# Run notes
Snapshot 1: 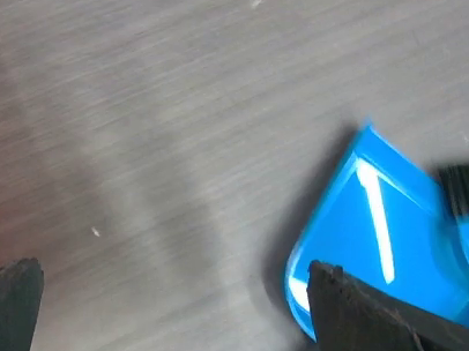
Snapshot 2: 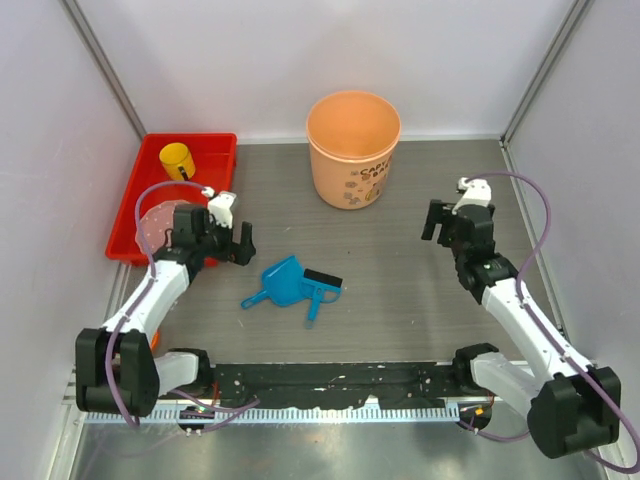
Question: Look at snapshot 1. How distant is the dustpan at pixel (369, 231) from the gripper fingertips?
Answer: 15.2 centimetres.

